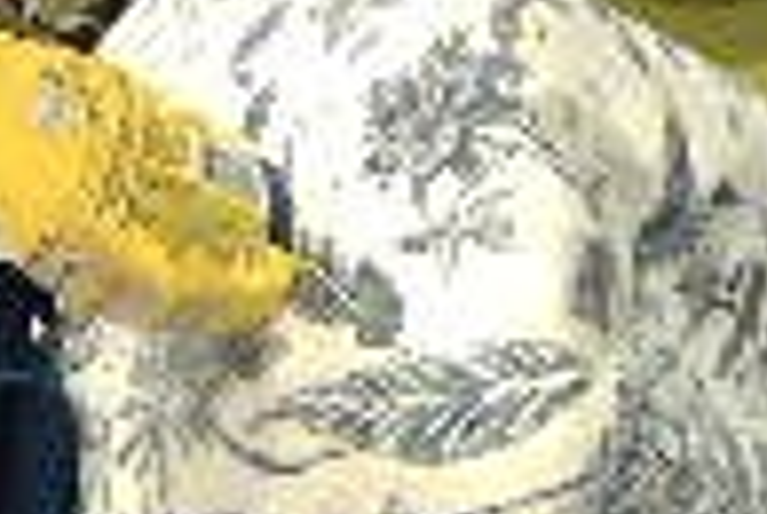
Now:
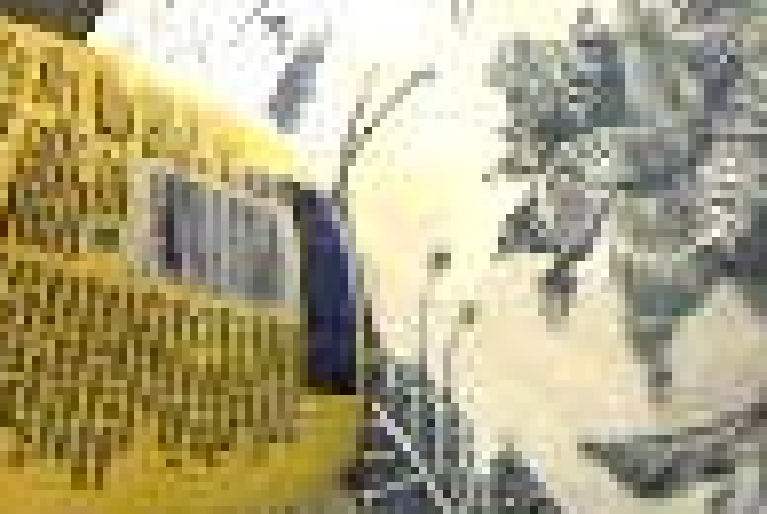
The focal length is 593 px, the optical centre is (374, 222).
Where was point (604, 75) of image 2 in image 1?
[410, 94]
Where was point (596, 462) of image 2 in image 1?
[398, 249]
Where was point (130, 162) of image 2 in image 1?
[189, 135]
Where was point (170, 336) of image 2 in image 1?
[209, 204]
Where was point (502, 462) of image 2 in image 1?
[361, 262]
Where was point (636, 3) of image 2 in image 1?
[424, 60]
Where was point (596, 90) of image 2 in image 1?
[406, 102]
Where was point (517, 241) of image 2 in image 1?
[368, 170]
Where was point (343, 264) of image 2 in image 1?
[287, 196]
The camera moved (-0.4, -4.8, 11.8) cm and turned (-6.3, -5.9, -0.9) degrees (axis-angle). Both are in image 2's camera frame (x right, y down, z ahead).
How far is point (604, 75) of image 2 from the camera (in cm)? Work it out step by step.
Match in image 1: (410, 94)
Lens distortion: too large to triangulate
Estimated depth ~ 10.2 cm
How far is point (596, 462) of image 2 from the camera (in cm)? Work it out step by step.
Match in image 1: (398, 249)
Lens distortion: too large to triangulate
Estimated depth ~ 8.0 cm
